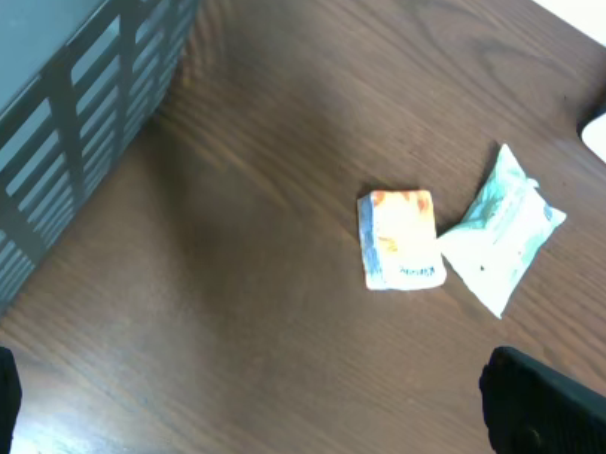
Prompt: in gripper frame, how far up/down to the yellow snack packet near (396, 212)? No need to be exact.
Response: Down: 10 cm.

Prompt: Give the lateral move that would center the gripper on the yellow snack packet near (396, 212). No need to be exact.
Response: Right: 12 cm.

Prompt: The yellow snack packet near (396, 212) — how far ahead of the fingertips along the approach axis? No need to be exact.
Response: 26 cm.

